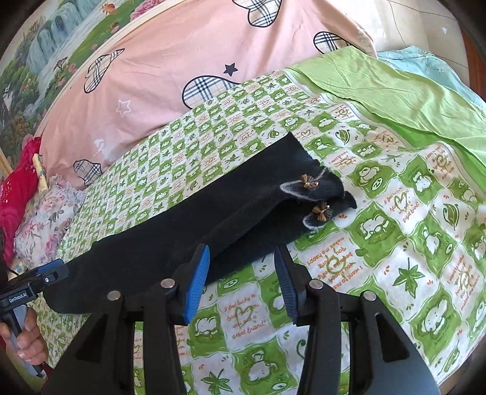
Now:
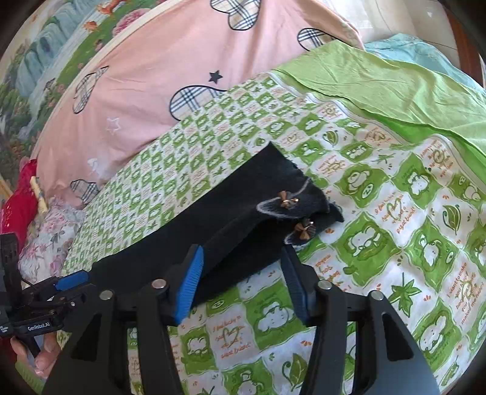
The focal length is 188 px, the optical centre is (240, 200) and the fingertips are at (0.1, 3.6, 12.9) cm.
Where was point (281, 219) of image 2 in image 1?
[301, 200]
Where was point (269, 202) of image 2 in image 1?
[291, 183]
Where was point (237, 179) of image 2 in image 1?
[254, 164]
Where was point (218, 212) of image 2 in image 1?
[235, 194]
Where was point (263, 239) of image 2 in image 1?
[282, 219]
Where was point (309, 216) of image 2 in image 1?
[326, 200]
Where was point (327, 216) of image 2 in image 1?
[342, 202]
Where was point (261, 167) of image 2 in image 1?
[281, 154]
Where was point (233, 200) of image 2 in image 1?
[250, 184]
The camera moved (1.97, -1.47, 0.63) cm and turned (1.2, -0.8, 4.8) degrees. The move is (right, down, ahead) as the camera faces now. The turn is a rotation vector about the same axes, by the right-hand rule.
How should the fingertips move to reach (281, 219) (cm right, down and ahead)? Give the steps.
In image 1: (301, 200)
Lens distortion: small
Corrected for the turn = (301, 200) rotated by (-1.2, 0.8, -4.8) degrees = (304, 199)
Shift in x = 304 - 281 = 23 px
Pixels from centre = 304 - 240 = 64 px
Depth = (focal length × move right - pixels from centre × move ahead) / shift = (188 × 1.97 - 64 × 0.63) / 23 = (370.36 - 40.32) / 23 = 330.04 / 23 = 14.3 cm
Right of the camera = (x - centre x) × depth / focal length = (281 - 240) × 14.3 / 188 = 3.1 cm
Down from the camera = (y - centre y) × depth / focal length = (219 - 200) × 14.3 / 188 = 1.4 cm
Offset = (right, down, depth) - fingertips = (3.1, 1.4, 14.3) - (0.1, 3.6, 12.9) = (3.0, -2.2, 1.4) cm
Between the fingers? no
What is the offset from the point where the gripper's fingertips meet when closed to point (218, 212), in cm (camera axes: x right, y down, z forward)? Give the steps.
In image 1: (235, 194)
Lens distortion: small
Corrected for the turn = (235, 194) rotated by (-1.2, 0.8, -4.8) degrees = (237, 198)
Shift in x = 237 - 218 = 19 px
Pixels from centre = 237 - 240 = -3 px
Depth = (focal length × move right - pixels from centre × move ahead) / shift = (188 × 1.97 - (-3) × 0.63) / 19 = (370.36 - (-1.89)) / 19 = 372.25 / 19 = 19.6 cm
Right of the camera = (x - centre x) × depth / focal length = (218 - 240) × 19.6 / 188 = -2.3 cm
Down from the camera = (y - centre y) × depth / focal length = (212 - 200) × 19.6 / 188 = 1.3 cm
Offset = (right, down, depth) - fingertips = (-2.3, 1.3, 19.6) - (0.1, 3.6, 12.9) = (-2.4, -2.3, 6.7) cm
Between the fingers? no
